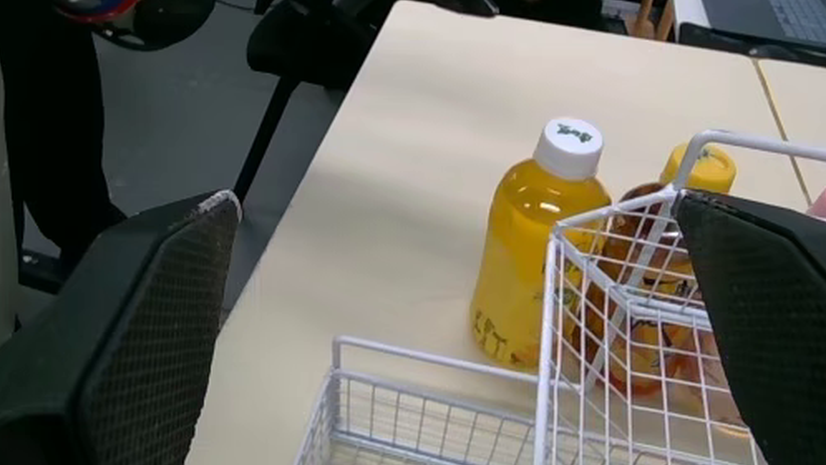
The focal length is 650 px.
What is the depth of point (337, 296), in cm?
40.7
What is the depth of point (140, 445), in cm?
6.6
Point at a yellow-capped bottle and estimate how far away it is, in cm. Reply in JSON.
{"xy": [554, 186], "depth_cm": 30.9}
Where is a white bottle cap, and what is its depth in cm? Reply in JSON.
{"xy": [569, 141], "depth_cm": 29.9}
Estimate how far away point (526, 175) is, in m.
0.320
